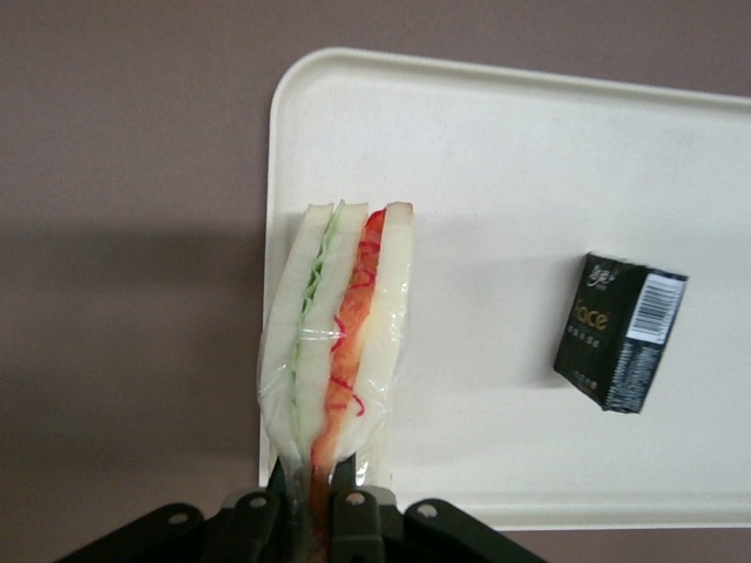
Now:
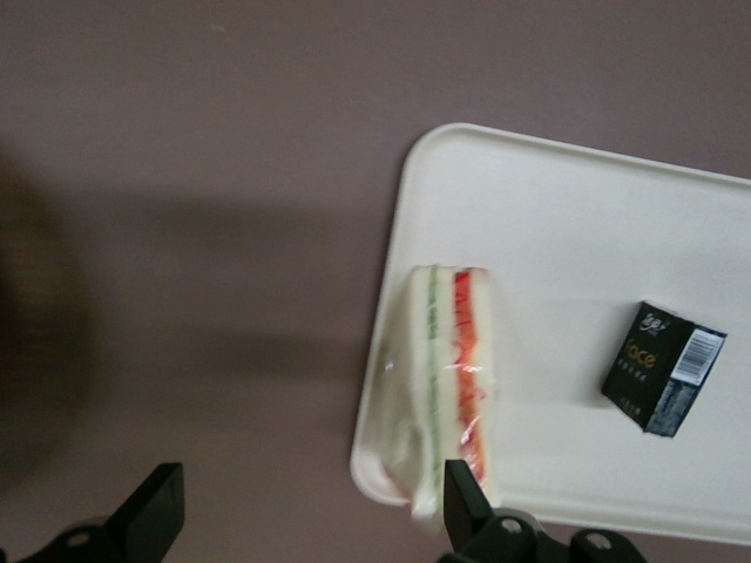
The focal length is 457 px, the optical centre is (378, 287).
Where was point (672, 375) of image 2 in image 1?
[629, 335]
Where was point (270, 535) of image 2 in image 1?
out of view
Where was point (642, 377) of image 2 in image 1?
[595, 342]
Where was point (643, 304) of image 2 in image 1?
[589, 256]
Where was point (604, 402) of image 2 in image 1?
[558, 381]
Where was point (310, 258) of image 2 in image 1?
[170, 241]
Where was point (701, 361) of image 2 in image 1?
[660, 314]
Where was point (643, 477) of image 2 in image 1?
[615, 464]
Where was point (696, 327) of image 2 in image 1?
[649, 272]
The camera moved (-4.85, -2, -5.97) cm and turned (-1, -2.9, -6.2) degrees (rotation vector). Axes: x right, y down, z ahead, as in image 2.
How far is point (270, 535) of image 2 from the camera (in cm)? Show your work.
Same point in image 1: out of view, so can't triangulate
Depth by eye ~ 35.0 cm
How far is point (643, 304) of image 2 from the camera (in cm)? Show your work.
Same point in image 1: (589, 256)
Lens distortion: small
Corrected for the turn = (589, 256) rotated by (1, 2.9, 6.2) degrees = (621, 272)
Parallax in y = 272 - 304 = -32 px
Pixels from centre = 272 - 287 = -15 px
Depth = (focal length * move down - pixels from centre * move ahead) / parallax = (457 * (-2) - (-15) * (-5.97)) / (-32) = (-914 - 89.55) / (-32) = -1003.55 / (-32) = 31.4 cm
